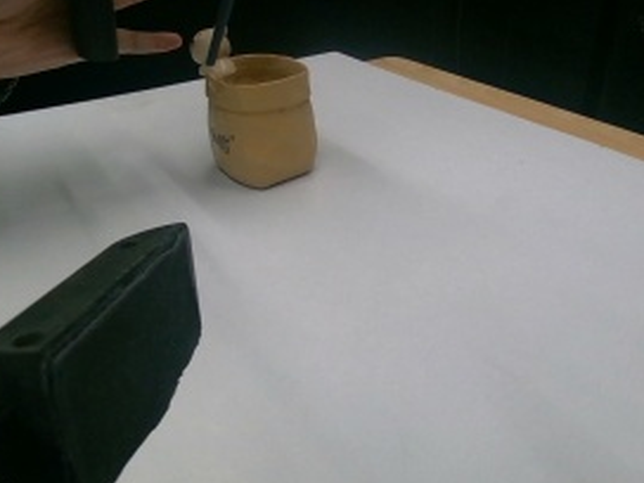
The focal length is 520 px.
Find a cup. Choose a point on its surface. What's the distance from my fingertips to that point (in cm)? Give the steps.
Where the fingertips would meet: pixel (430, 238), depth ≈ 11.2 cm
Cup: pixel (263, 133), depth ≈ 35.1 cm
Forward = object depth - fingertip depth = 35.1 - 11.2 = 23.9 cm
Right of the fingertips ≈ -9.5 cm
Down from the fingertips ≈ -5.7 cm
Total distance = √(forward² + right² + down²) = √(23.9² + (-9.5)² + (-5.7)²) = 26.3 cm
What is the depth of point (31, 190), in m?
0.37
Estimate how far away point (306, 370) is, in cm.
23.0
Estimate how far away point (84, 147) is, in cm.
42.9
